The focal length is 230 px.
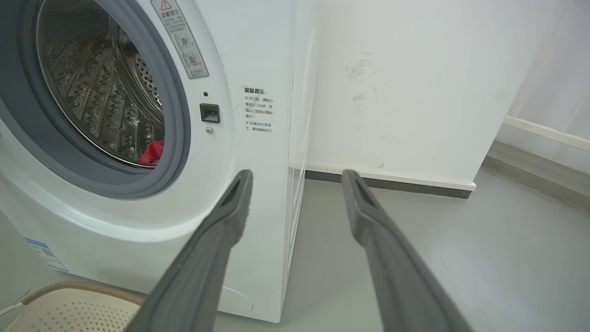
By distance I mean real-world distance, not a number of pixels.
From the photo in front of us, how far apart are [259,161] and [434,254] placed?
69.4 centimetres

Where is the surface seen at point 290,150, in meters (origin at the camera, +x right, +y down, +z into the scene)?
(-0.004, -0.015, 0.270)

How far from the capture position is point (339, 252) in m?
0.680

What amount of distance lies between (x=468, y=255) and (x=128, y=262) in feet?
2.993

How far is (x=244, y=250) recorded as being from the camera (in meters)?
0.365

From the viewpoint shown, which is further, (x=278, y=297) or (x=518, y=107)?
(x=518, y=107)

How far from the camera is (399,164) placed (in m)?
0.881

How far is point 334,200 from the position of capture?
88.0 cm

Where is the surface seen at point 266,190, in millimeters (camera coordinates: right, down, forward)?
(-35, 35, 294)

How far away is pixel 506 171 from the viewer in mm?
1122

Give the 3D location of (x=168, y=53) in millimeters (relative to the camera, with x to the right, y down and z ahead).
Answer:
(-137, -119, 243)

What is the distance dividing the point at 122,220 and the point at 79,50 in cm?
38.5

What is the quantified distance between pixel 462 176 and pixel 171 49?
101.0cm

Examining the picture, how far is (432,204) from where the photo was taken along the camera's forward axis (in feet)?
2.897

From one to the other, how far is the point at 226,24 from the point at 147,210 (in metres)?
0.332

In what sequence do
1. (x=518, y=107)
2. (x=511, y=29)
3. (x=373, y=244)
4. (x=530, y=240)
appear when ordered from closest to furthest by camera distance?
(x=373, y=244), (x=511, y=29), (x=530, y=240), (x=518, y=107)

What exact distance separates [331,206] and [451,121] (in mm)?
508

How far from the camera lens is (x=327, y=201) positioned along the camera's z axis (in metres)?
0.874

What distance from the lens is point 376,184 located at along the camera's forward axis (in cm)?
93.9

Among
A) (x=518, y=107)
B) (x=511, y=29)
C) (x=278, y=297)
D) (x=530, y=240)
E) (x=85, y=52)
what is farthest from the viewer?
(x=518, y=107)

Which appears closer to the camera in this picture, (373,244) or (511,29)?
(373,244)

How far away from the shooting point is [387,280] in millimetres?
67

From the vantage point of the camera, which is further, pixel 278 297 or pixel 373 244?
pixel 278 297
